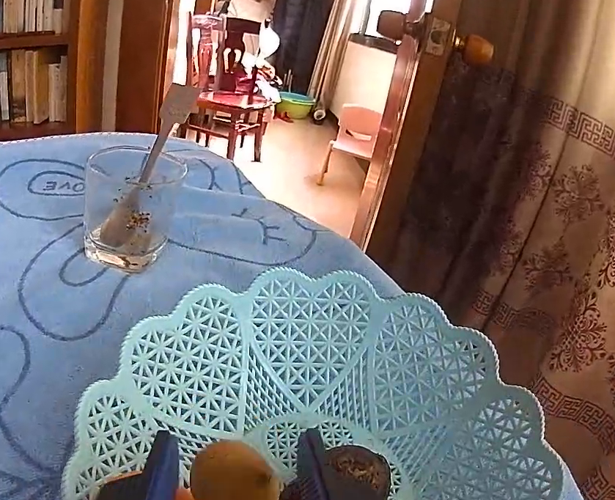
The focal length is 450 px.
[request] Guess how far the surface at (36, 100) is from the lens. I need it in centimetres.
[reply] ~101.6 cm
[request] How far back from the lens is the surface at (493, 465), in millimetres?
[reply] ~196 mm
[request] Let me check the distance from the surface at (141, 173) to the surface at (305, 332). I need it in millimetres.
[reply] ~186 mm
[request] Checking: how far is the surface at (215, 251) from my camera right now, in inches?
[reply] ~13.8 in
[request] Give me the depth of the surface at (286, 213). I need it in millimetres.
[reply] ~416 mm
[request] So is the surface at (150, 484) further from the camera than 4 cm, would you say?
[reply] yes
